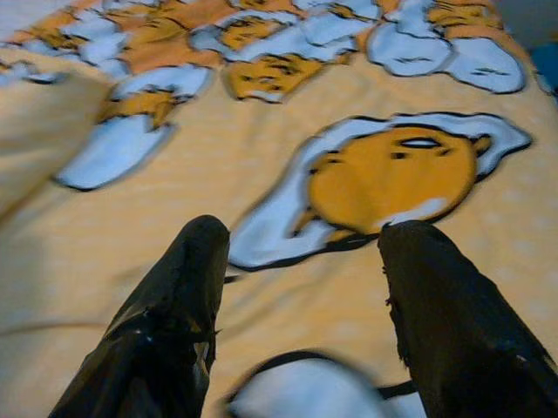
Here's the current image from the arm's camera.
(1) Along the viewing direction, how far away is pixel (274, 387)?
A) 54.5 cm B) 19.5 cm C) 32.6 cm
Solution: B
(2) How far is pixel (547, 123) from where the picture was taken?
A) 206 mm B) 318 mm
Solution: B
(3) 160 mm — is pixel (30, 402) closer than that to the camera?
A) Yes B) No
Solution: B
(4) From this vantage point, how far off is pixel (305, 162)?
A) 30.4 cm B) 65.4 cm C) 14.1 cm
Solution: A
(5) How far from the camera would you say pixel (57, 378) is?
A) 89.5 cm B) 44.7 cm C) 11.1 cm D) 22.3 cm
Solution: D
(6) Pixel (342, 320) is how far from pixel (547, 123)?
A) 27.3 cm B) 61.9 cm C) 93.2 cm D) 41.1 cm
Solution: A
